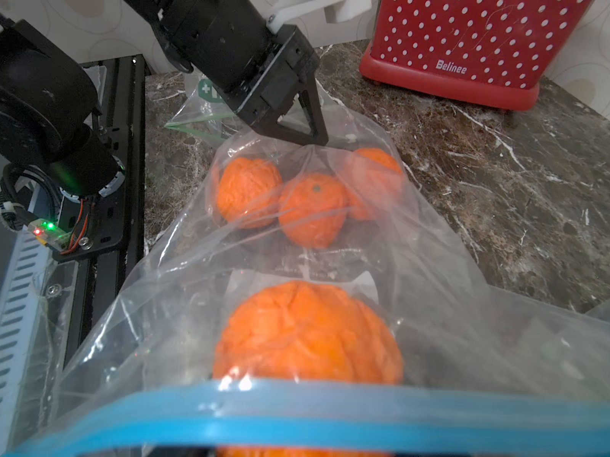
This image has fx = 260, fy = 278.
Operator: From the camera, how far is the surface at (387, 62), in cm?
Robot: 41.2 cm.
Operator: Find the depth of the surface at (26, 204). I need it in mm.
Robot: Maybe 316 mm.
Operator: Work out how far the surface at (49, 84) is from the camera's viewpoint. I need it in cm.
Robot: It's about 22.2 cm away.
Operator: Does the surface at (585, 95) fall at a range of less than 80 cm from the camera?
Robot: Yes
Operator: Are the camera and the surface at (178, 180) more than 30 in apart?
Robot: No
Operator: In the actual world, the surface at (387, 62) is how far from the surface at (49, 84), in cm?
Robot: I'd say 42.4 cm.
